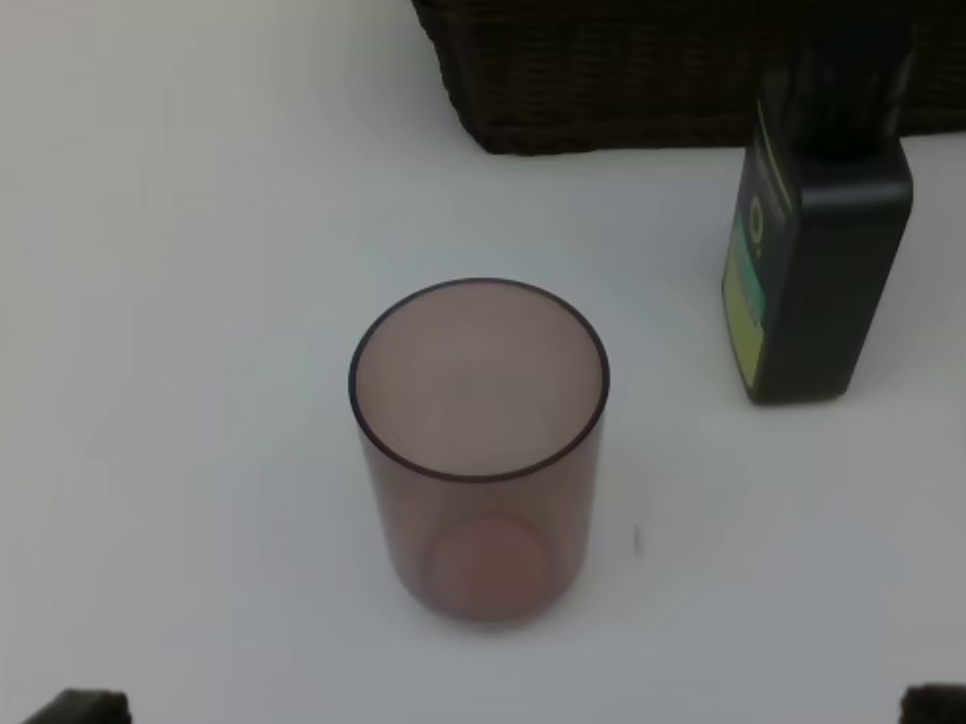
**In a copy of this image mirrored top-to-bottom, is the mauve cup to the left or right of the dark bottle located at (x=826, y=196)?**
Left

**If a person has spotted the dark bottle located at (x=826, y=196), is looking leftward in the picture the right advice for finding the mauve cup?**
Yes

